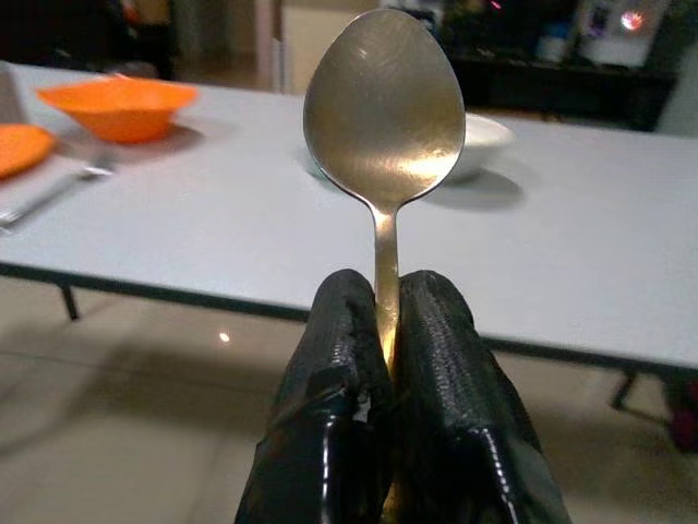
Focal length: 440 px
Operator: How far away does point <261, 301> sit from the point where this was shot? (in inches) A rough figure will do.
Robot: 12 inches or so.
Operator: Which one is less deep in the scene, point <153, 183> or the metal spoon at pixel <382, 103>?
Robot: The metal spoon at pixel <382, 103> is nearer the lens.
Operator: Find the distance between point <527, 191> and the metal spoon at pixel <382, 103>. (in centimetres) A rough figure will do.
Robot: The distance is about 46 centimetres.
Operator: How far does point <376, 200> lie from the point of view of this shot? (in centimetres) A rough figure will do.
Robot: 12 centimetres or so.
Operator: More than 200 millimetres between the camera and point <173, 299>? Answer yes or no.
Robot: yes
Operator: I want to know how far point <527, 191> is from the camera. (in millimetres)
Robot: 526 millimetres.
